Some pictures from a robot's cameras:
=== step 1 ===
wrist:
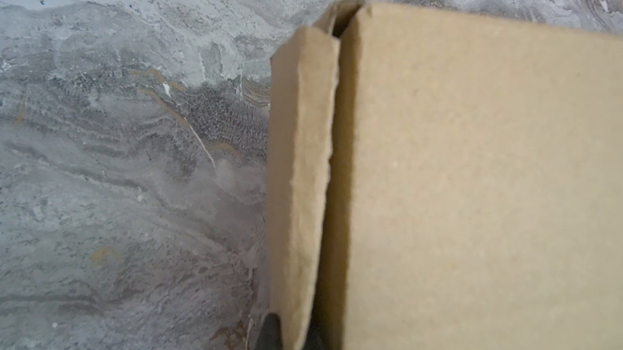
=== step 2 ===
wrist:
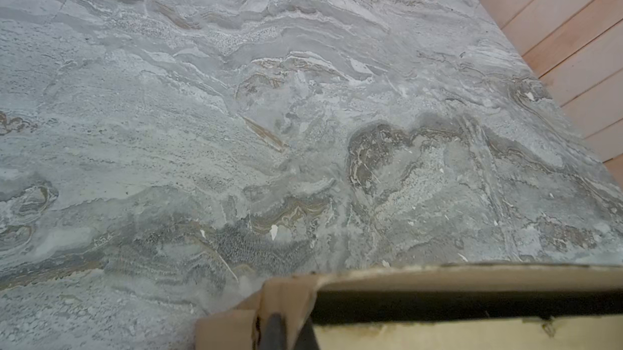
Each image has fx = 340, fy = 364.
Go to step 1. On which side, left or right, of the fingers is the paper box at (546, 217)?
right
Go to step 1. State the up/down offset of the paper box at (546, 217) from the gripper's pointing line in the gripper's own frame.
0.027 metres up
